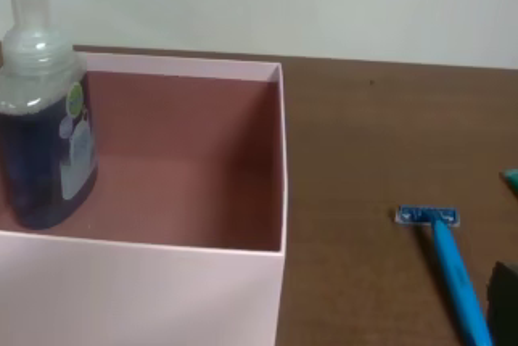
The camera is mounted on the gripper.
Operator: Going to the bottle at pixel (39, 90) and then back again, does the gripper move rightward first, in the camera's view?
Robot: No
Operator: Is more or less of the bottle at pixel (39, 90) found on the photo's right half than on its left half?
Robot: Less
